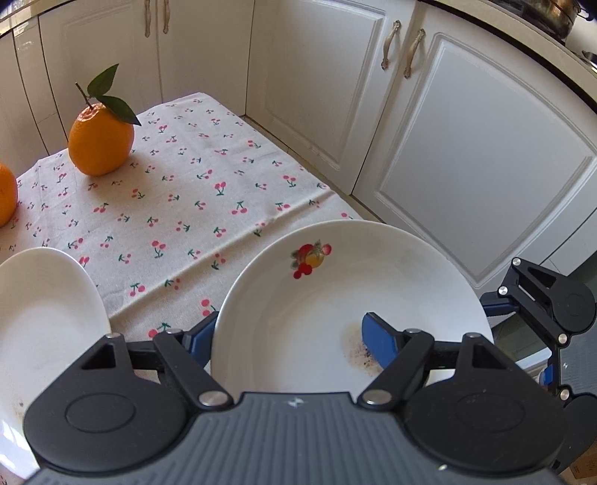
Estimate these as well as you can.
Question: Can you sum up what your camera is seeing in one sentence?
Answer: My gripper is at a white plate with a small fruit design, on a table with a cherry-print cloth in a kitchen.

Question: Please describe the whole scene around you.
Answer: I'm looking over a table covered with a pale cloth printed with little cherries, in a kitchen with white cabinets. A white plate decorated with fruit is by my black gripper's fingers, and another white dish is on the left. An orange with green leaves sits further back, with part of another orange at the left edge.

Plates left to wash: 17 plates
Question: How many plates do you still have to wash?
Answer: I still have 17 plates to wash.

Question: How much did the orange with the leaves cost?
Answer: I can't tell its price from a photo.

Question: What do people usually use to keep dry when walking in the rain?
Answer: An umbrella or a raincoat.

Question: Can you tell if the cherry-print tablecloth at (179,194) is more than 20 inches away from the camera?
Answer: nope

